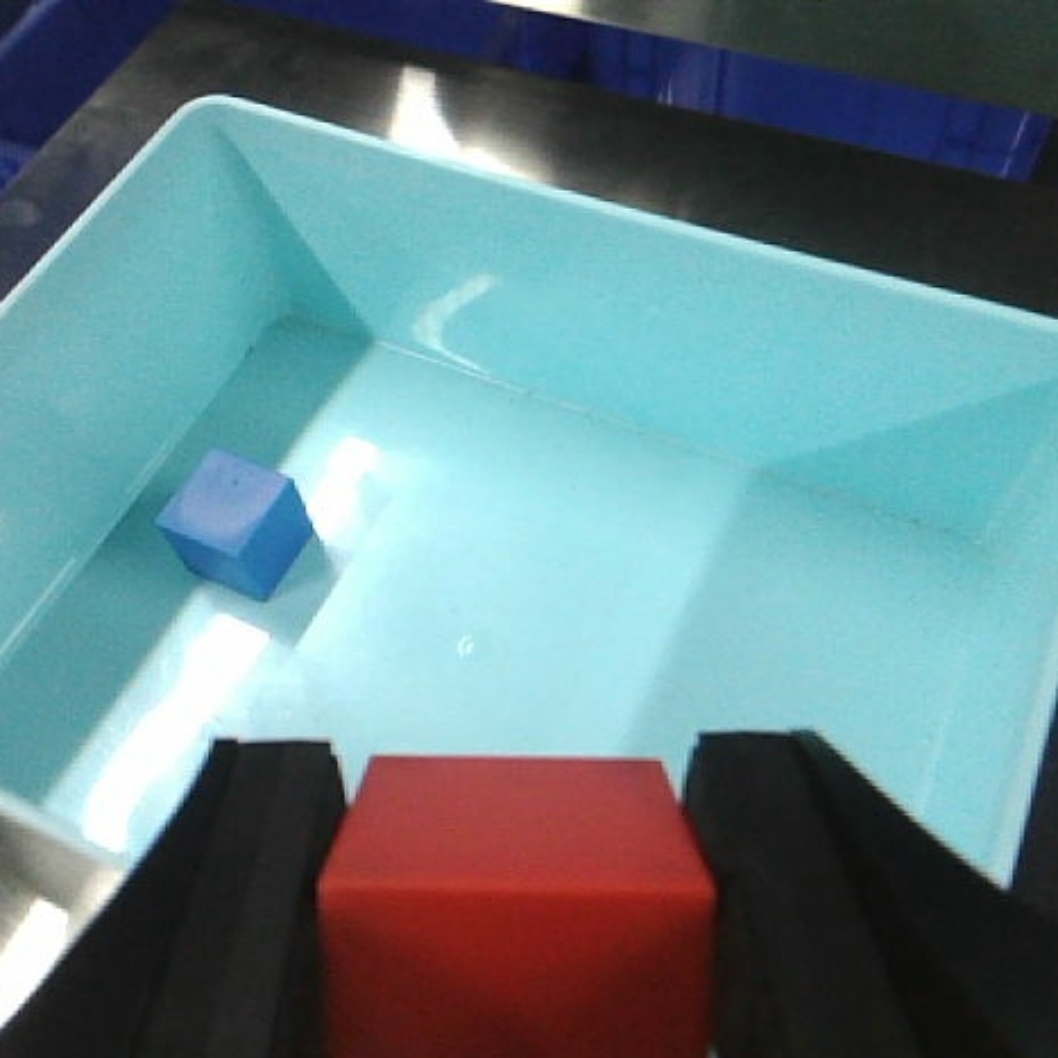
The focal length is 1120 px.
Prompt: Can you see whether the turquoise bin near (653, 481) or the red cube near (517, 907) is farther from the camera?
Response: The turquoise bin

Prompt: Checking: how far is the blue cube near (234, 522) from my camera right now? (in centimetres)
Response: Approx. 37.4 centimetres

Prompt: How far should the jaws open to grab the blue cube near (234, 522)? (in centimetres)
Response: Approx. 4.5 centimetres

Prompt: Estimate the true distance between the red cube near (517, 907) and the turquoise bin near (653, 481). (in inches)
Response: Approx. 13.0 inches

